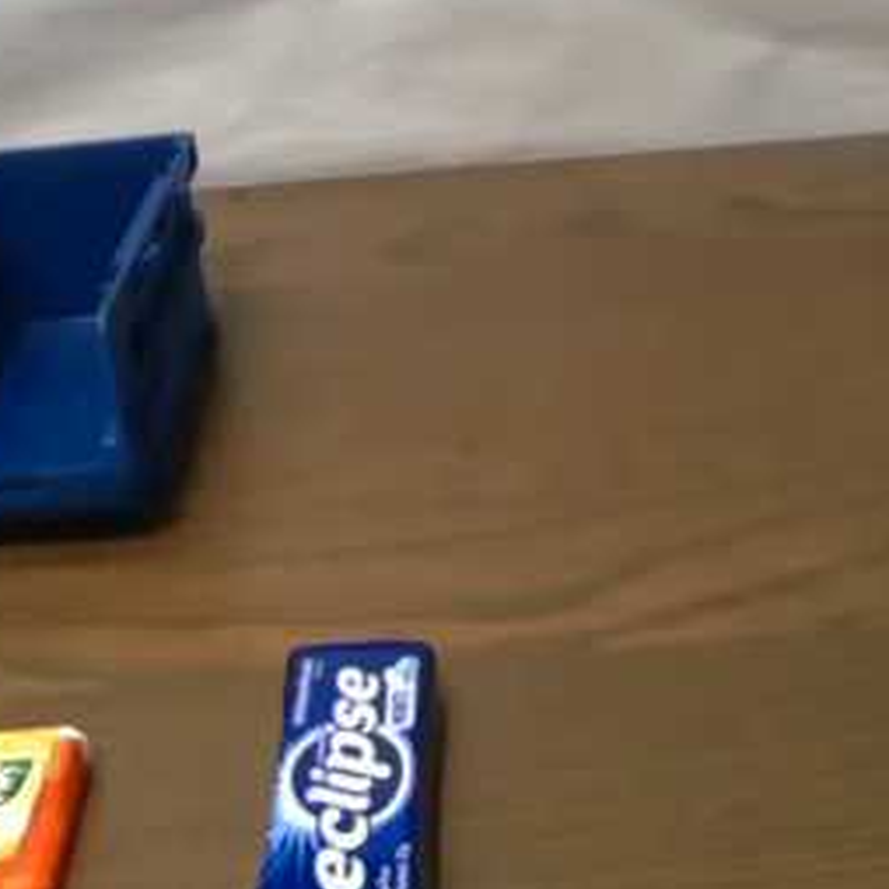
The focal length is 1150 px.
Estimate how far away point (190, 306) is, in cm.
43.7
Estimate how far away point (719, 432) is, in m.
0.41
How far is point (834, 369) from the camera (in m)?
0.43
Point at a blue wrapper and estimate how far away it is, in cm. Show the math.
Pixel: (348, 880)
Edge pixels: (273, 786), (434, 793)
Span in pixels = √((434 - 273)² + (793 - 786)²) = 161 px
Actual span ≈ 3.7 cm
Depth = focal length × actual span / span in pixels = 1150 × 3.7 / 161 = 26.4 cm
